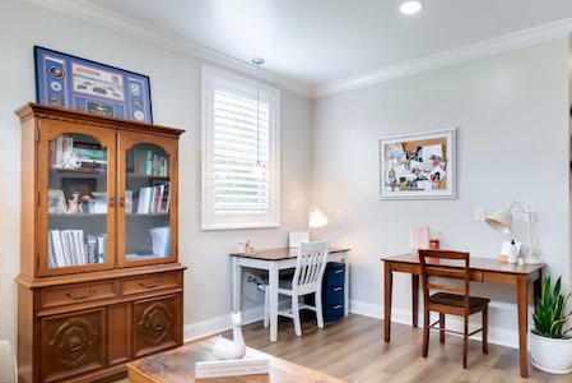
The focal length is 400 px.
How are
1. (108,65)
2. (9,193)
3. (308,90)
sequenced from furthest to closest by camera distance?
1. (308,90)
2. (108,65)
3. (9,193)

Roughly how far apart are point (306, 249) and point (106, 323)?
1.71 m

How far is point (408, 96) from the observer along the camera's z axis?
4.08 m

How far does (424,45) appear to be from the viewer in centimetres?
360

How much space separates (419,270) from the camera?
3.24 m

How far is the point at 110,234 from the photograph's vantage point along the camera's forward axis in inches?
111

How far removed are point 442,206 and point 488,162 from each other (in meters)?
0.58

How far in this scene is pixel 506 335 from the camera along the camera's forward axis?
131 inches

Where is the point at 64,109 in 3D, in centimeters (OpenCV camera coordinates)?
(-137, -51, 259)

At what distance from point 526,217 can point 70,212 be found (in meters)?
3.49

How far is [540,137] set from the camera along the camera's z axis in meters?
3.22

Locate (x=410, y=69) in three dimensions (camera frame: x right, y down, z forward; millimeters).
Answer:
(1275, -1231, 4046)

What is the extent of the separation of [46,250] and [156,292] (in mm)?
778

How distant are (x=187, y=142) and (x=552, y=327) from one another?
328cm

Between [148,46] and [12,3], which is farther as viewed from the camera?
[148,46]

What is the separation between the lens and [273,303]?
11.6 feet

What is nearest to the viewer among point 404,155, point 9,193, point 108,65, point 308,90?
point 9,193

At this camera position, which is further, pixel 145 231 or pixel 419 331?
pixel 419 331

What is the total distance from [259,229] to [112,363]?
6.35 feet

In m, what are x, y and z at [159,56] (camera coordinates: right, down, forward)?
(-1.07, -1.14, 3.52)

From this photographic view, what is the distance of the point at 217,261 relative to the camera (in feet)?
12.6

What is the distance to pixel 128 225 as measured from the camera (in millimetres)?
2929
